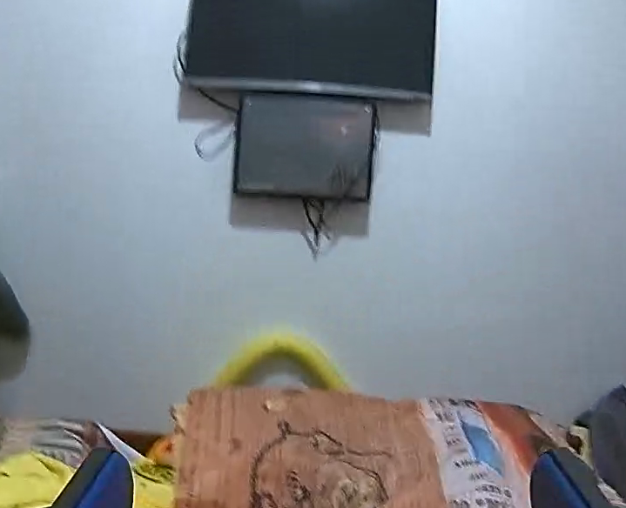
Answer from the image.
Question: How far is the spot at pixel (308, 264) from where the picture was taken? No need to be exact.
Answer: About 1.6 m.

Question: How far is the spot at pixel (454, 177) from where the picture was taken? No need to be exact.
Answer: About 1.6 m.

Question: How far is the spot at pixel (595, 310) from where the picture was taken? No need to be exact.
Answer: About 1.6 m.

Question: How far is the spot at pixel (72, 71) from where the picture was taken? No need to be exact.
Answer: About 1.5 m.

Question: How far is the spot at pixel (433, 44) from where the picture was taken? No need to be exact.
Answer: About 1.5 m.

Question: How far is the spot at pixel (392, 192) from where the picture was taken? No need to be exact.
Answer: About 1.6 m.

